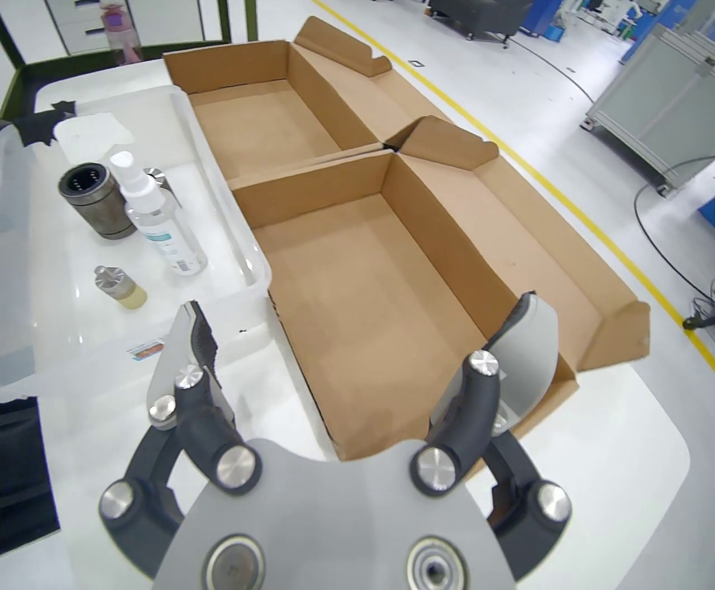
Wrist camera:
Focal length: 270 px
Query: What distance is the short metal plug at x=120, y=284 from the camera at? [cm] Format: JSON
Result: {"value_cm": 24.5}
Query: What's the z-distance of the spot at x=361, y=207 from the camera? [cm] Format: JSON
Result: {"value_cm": 38.4}
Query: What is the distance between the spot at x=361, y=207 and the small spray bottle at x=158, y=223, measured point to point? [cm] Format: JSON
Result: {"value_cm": 24.7}
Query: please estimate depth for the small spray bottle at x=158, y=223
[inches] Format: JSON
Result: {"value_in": 8.9}
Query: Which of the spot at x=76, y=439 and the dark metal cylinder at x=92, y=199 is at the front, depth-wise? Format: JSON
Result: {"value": "spot at x=76, y=439"}
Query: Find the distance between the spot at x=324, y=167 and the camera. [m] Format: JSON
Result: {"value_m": 0.316}
